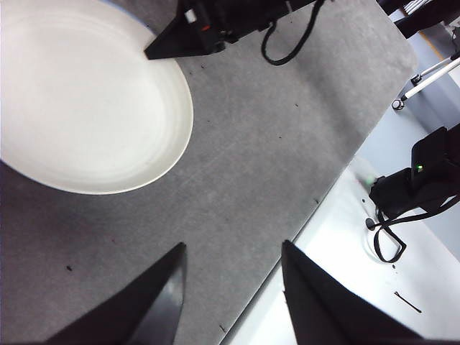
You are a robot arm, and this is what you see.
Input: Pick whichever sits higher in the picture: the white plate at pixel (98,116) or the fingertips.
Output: the white plate at pixel (98,116)
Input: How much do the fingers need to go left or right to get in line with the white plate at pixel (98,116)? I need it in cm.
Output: left: 13.3 cm
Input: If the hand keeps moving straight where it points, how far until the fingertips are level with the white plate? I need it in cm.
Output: 20.8 cm
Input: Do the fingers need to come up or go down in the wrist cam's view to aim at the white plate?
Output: up
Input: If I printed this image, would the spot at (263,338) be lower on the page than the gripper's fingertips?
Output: yes
